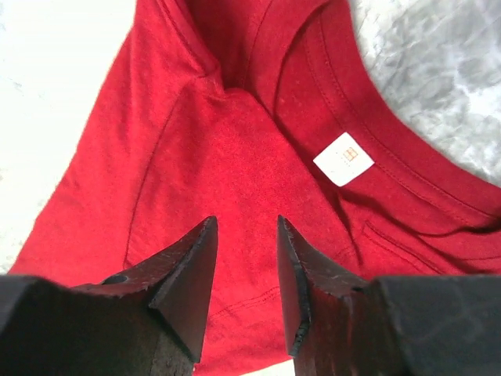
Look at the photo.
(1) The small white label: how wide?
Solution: 2.6 cm
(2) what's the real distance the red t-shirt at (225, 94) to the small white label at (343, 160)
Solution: 8.2 cm
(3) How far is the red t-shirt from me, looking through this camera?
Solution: 18.5 cm
